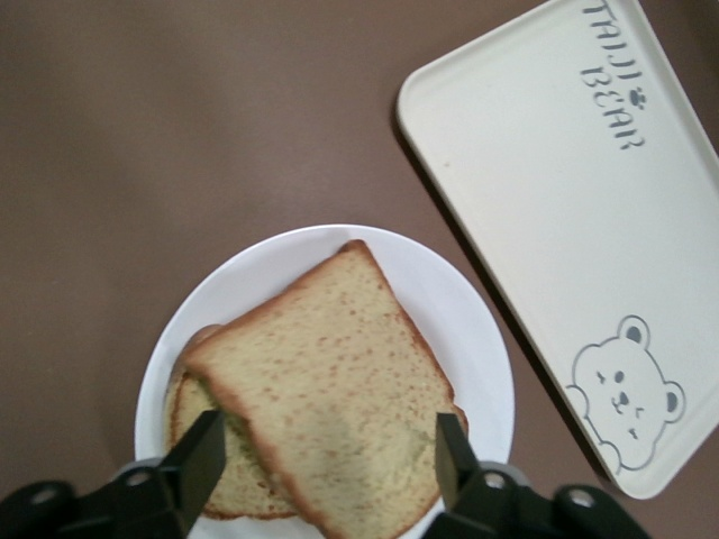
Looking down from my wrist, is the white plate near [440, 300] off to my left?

No

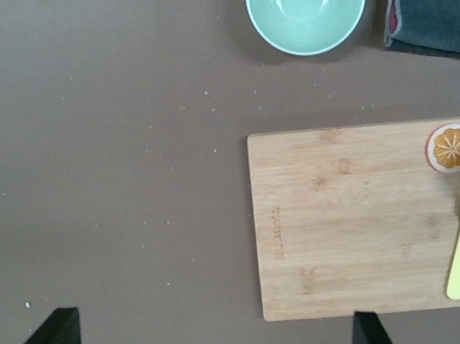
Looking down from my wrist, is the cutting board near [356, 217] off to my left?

No

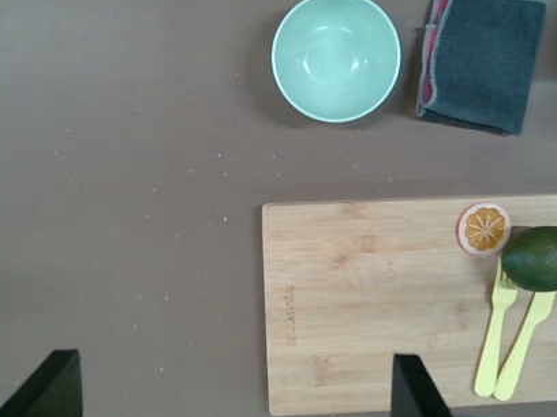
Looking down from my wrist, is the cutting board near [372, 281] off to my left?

No

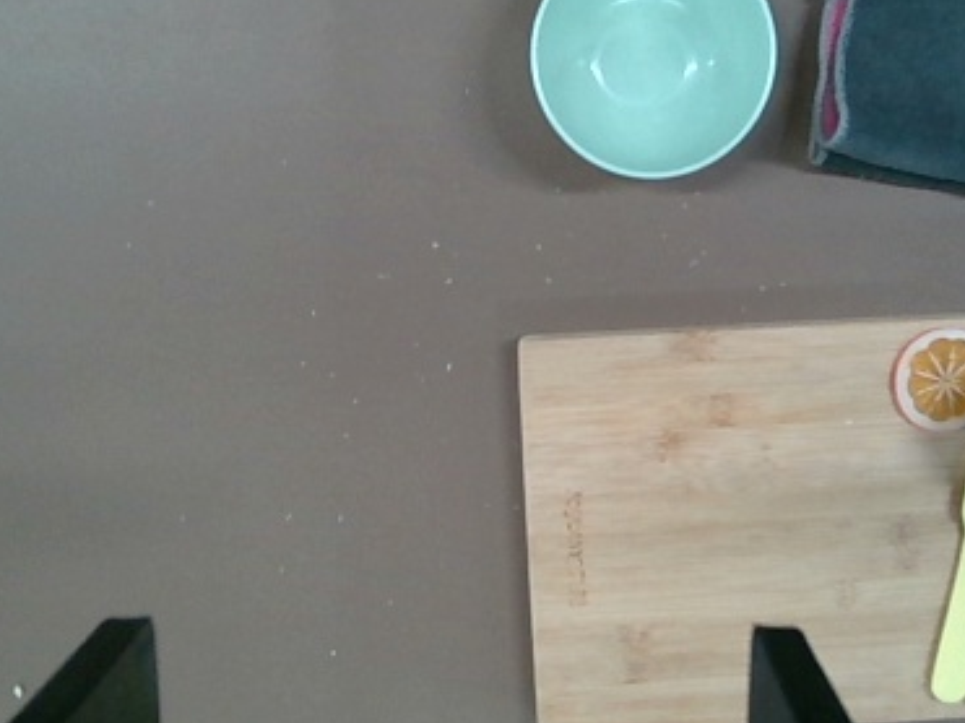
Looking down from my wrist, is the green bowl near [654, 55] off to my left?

No

